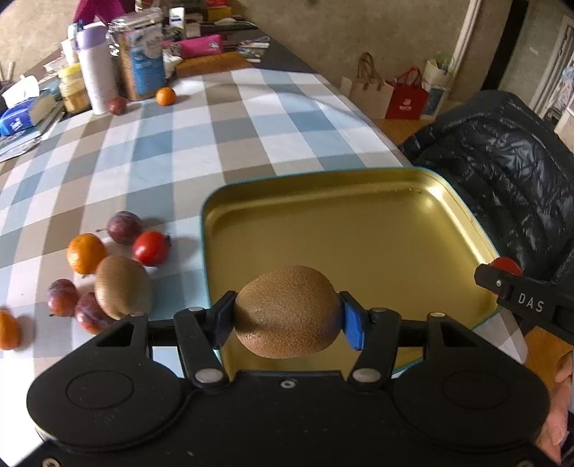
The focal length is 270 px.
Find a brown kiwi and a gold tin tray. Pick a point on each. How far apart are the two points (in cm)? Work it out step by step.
Brown kiwi: pixel (287, 310), depth ≈ 11.8 cm
Gold tin tray: pixel (359, 223), depth ≈ 29.5 cm
Offset in the image plane ≈ 9.2 cm
Depth offset = 29.5 − 11.8 = 17.7 cm
Distance = √(offset in the image plane² + depth offset²) = √(9.2² + 17.7²) = 19.9 cm
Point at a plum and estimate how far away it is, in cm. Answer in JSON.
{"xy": [117, 105], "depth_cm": 38.8}
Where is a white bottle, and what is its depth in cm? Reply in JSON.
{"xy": [94, 75], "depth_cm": 34.4}
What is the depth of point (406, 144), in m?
0.829
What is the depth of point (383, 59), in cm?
162.5
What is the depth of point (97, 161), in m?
0.325
